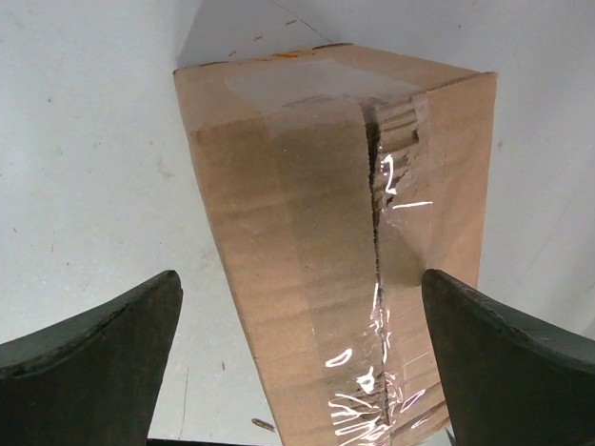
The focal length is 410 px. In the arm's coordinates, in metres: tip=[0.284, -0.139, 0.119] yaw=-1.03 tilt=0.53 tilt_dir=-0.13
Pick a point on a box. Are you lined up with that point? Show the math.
Box: pixel (339, 131)
Going straight down, the gripper lands at: (300, 278)
Gap right in the image ≈ 0.007 m
Gap up in the image ≈ 0.056 m
Image right, in the arm's axes = (cos(yaw), sin(yaw)) = (cos(-1.03), sin(-1.03)) = (0.515, -0.857)
Image up, in the arm's axes = (-sin(yaw), cos(yaw)) = (0.857, 0.515)
Move = gap right * image right + gap up * image up = 0.007 * (0.515, -0.857) + 0.056 * (0.857, 0.515) = (0.052, 0.023) m
New position = tip + move = (0.284, -0.139) + (0.052, 0.023) = (0.336, -0.116) m
Length of the move = sqrt(0.052^2 + 0.023^2) = 0.057 m
Lined up (within 0.02 m)? 0.057 >= 0.02, so no
